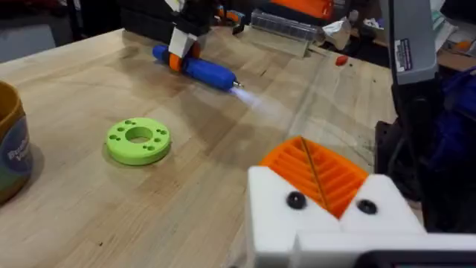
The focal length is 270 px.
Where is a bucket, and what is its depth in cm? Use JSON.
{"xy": [11, 141], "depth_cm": 26.9}
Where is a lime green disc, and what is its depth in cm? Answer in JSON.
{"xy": [137, 140], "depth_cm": 40.7}
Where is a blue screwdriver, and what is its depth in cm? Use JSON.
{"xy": [201, 68], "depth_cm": 56.0}
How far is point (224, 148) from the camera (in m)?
0.431
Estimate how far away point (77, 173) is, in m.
0.344
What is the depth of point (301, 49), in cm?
80.9
